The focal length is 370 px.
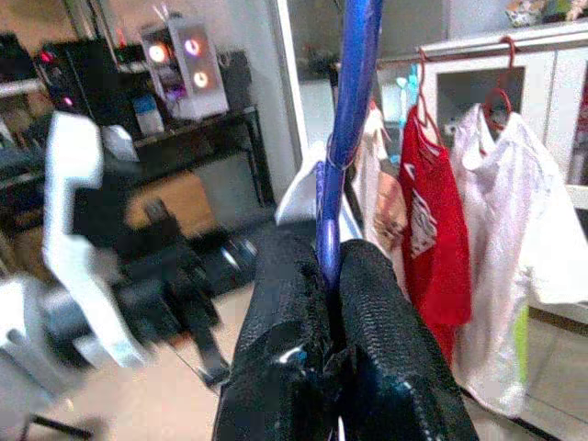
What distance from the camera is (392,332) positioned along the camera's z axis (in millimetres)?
62

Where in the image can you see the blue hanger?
[354,111]

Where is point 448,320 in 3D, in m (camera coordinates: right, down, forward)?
(0.276, 0.182, 0.652)

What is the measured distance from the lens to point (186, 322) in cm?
18.1

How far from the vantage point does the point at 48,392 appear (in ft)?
0.565

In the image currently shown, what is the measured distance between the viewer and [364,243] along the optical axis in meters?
0.091

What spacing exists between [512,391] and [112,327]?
768 mm

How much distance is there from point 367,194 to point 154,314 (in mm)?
526

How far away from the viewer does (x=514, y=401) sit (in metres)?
0.697

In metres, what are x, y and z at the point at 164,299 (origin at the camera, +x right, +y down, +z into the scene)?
(-0.060, 0.039, 0.175)

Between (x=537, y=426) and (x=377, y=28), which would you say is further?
(x=537, y=426)

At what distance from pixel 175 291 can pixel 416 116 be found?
64.3 cm

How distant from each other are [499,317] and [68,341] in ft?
2.219

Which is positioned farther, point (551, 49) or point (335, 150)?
point (551, 49)

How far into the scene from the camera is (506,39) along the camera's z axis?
1.800 ft

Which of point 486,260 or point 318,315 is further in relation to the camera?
point 486,260

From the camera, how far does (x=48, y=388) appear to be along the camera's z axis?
0.171 m

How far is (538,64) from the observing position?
897 millimetres
